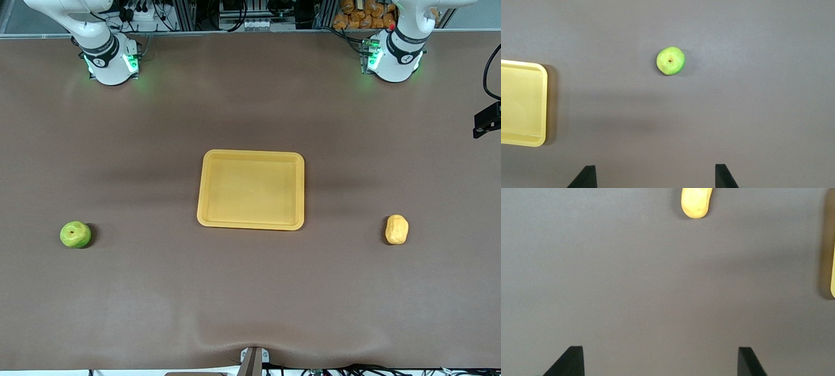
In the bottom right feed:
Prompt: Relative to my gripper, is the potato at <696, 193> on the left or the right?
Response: right

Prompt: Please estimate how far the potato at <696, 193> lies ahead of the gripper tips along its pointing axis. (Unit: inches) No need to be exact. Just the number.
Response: 14

